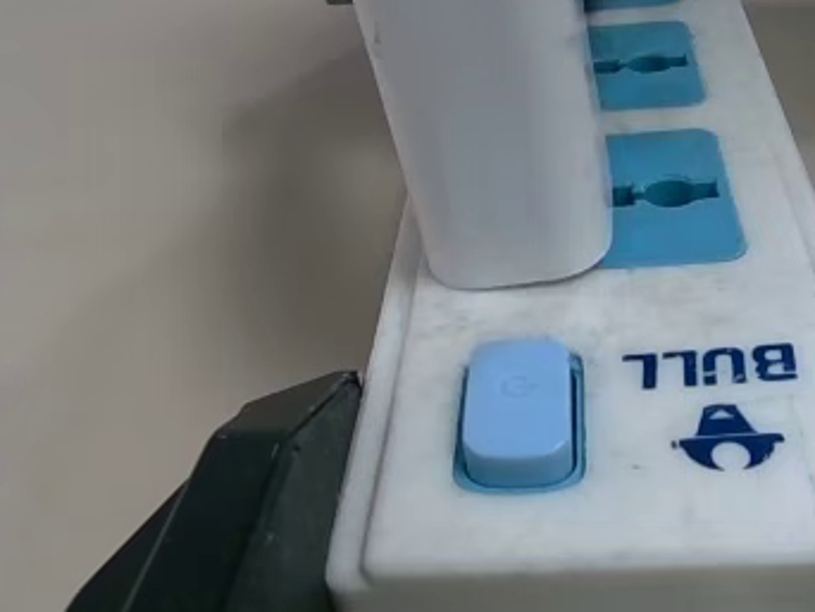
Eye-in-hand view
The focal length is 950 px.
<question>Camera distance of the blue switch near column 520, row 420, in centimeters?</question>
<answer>9.0</answer>
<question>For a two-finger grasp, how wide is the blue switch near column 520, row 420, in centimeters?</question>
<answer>1.1</answer>
